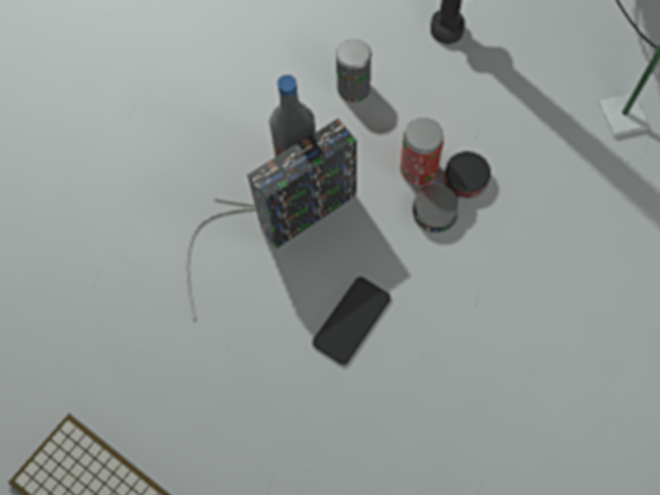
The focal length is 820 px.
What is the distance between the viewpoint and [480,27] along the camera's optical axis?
1.640 meters

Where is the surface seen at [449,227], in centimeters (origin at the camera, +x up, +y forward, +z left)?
(3.6, 146.0, -21.4)

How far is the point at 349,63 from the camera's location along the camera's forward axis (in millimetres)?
1468

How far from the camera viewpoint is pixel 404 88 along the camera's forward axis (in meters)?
1.588

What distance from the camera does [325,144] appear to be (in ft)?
4.296

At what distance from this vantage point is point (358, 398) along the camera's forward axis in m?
1.364

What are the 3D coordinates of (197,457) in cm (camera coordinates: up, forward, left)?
(-33.1, 133.8, 20.7)

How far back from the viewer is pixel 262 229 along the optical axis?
147.9cm

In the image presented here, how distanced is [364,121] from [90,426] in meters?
0.718

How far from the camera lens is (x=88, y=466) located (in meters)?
1.325

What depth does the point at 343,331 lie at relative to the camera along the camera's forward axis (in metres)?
1.399

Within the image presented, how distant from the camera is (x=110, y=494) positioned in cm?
130.6

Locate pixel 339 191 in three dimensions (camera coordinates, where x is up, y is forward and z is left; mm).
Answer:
(99, 1436, -18)
